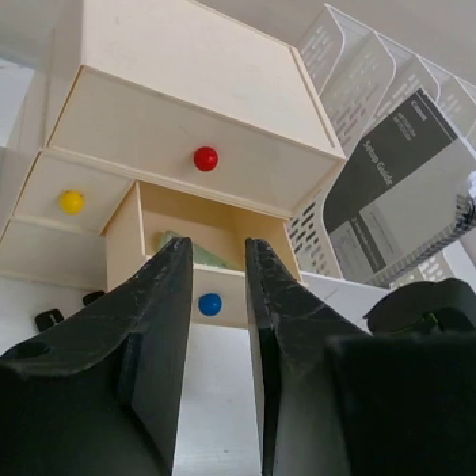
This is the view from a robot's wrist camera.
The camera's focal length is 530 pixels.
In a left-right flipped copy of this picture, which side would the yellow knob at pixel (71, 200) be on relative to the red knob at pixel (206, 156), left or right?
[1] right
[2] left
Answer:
1
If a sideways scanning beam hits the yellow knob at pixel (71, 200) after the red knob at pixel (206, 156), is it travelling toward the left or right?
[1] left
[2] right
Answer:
1
